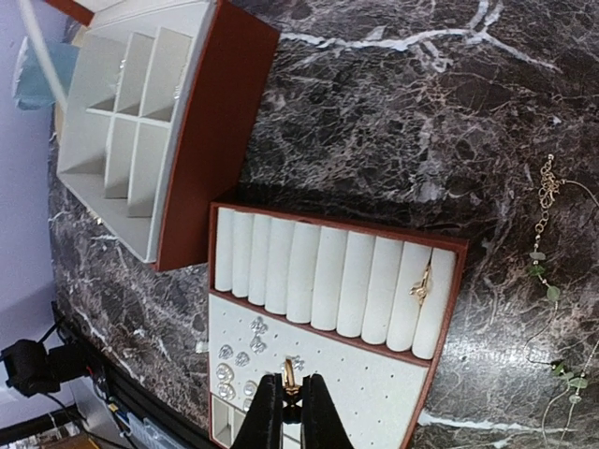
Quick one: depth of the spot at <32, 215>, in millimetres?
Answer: 528 millimetres from the camera.
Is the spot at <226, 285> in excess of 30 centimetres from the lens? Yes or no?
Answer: No
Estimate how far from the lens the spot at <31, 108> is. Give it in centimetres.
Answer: Roughly 34.0 centimetres.
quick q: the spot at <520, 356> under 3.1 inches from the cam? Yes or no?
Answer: No
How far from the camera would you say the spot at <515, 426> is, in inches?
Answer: About 5.0 inches from the camera.
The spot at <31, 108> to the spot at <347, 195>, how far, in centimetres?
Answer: They're about 46.7 centimetres apart.
